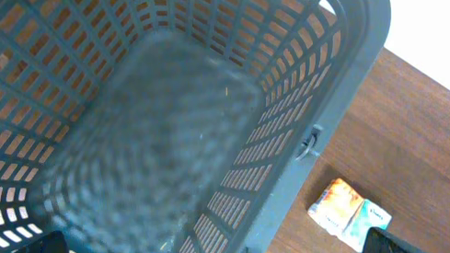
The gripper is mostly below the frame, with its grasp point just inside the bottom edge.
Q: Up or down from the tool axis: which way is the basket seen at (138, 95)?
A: down
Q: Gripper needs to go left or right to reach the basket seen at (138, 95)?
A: left
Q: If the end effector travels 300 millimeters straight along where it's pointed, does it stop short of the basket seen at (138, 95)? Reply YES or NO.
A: YES
